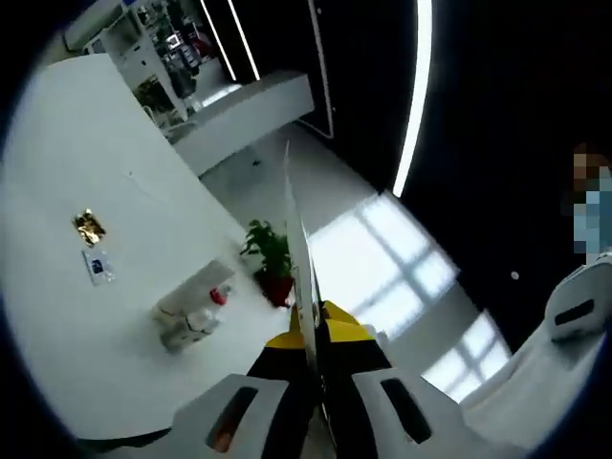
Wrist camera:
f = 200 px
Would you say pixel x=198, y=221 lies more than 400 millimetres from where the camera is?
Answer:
Yes.
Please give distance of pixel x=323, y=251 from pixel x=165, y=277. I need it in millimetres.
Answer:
The distance is about 2403 millimetres.
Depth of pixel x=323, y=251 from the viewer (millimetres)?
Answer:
It's 2713 millimetres away.
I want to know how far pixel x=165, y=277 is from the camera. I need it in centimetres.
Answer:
Its depth is about 37.1 centimetres.
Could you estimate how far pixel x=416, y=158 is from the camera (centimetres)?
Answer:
I'd estimate 232.7 centimetres.
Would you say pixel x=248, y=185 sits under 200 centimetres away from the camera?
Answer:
No.
